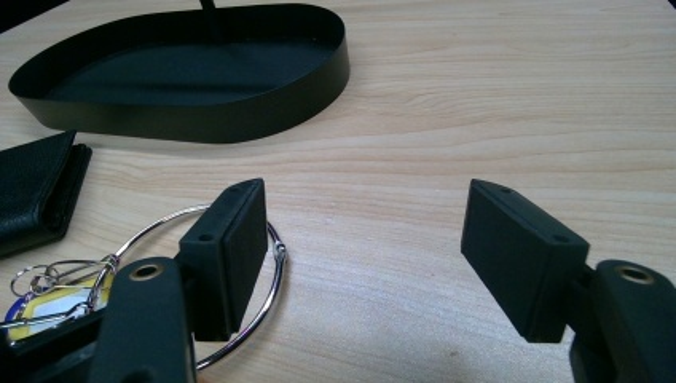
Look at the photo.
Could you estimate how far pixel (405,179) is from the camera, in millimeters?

180 mm

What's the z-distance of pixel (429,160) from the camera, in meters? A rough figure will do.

0.19 m

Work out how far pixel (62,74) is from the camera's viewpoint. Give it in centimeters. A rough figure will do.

34 cm

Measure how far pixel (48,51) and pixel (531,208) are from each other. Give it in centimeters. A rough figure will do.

42 cm

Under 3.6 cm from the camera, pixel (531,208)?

nope

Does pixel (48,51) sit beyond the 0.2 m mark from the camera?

yep

